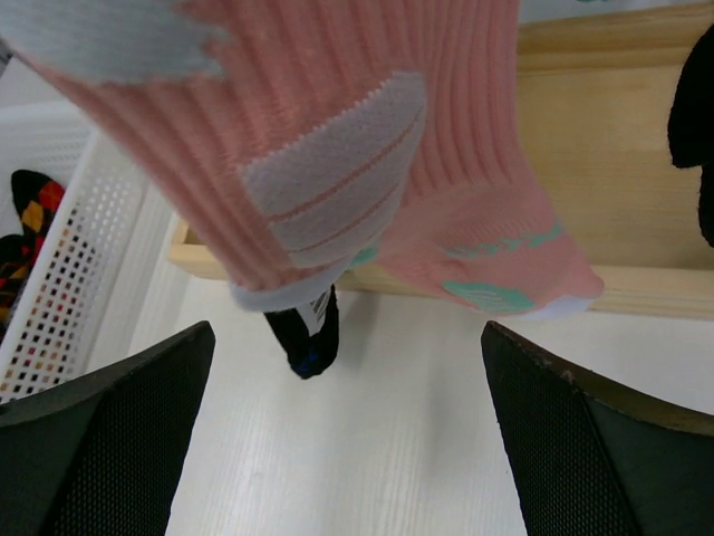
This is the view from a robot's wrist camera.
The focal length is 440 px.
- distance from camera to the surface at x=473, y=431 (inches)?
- 12.3 inches
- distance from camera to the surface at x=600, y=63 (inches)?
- 14.8 inches
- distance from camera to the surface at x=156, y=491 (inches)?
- 4.2 inches
